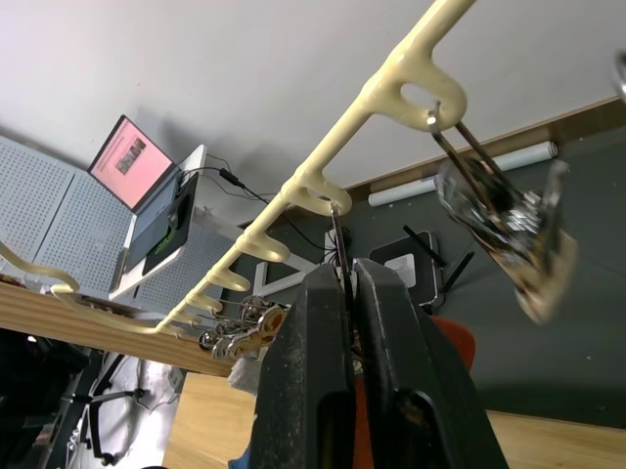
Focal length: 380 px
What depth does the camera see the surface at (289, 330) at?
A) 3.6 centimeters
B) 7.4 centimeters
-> B
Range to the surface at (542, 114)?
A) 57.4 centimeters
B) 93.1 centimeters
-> B
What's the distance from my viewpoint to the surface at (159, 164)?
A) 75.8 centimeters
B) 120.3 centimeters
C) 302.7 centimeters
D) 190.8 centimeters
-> B
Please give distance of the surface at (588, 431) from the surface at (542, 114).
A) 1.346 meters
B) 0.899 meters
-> B
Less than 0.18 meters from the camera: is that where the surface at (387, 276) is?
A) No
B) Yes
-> B
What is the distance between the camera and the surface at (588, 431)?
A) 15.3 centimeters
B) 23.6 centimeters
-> B
